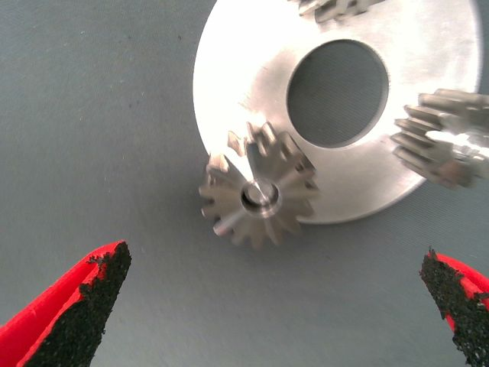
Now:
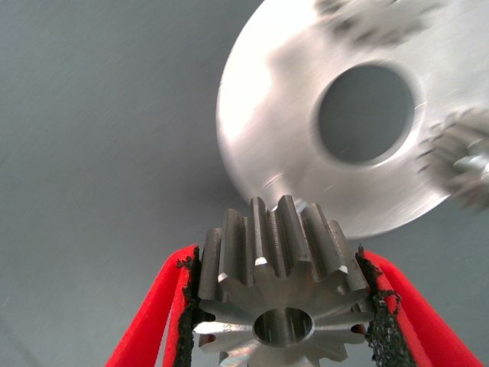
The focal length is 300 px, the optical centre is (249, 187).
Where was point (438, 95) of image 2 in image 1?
[409, 74]
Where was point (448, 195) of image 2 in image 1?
[422, 176]
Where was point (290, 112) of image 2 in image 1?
[264, 86]
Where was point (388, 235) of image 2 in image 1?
[366, 220]
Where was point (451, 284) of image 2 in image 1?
hidden
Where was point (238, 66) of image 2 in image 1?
[212, 38]
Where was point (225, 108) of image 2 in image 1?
[200, 81]
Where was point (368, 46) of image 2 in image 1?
[339, 22]
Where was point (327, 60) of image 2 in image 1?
[299, 34]
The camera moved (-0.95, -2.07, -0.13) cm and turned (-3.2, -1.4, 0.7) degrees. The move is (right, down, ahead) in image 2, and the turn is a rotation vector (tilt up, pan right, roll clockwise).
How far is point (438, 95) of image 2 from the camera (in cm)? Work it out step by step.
Match in image 1: (409, 74)
Lens distortion: small
Without the rotation = (409, 74) rotated by (3.2, 1.4, -0.7) degrees = (421, 51)
Parallax in y = 51 - 95 = -44 px
Pixels from centre = 51 - 187 = -136 px
Depth = (focal length × move down - pixels from centre × move ahead) / parallax = (300 × (-2.07) - (-136) × (-0.13)) / (-44) = (-621 - 17.68) / (-44) = -638.68 / (-44) = 14.5 cm
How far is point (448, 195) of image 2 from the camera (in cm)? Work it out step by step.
Match in image 1: (422, 176)
Lens distortion: small
Without the rotation = (422, 176) rotated by (3.2, 1.4, -0.7) degrees = (432, 157)
Parallax in y = 157 - 195 = -38 px
Pixels from centre = 157 - 187 = -30 px
Depth = (focal length × move down - pixels from centre × move ahead) / parallax = (300 × (-2.07) - (-30) × (-0.13)) / (-38) = (-621 - 3.9) / (-38) = -624.9 / (-38) = 16.4 cm
